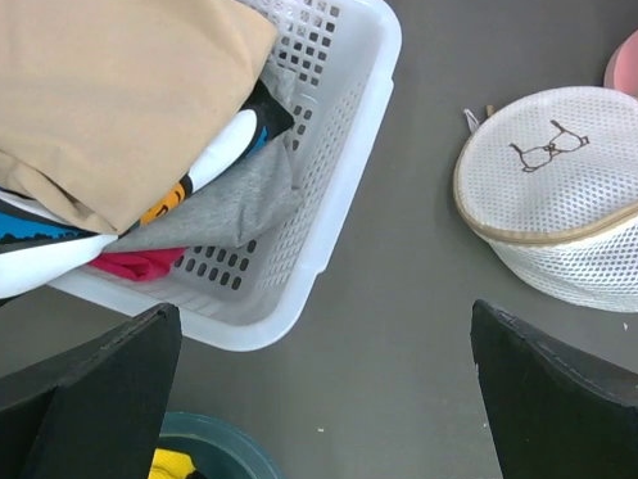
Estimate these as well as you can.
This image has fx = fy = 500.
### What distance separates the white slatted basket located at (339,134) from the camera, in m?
Looks like 0.352 metres.

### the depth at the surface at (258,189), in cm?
Its depth is about 36.8 centimetres.

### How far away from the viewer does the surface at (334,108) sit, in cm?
That's 40.9 centimetres.

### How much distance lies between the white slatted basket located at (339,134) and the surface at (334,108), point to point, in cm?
About 6.6 centimetres.

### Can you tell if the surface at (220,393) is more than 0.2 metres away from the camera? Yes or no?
yes

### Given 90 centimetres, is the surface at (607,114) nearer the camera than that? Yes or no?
yes

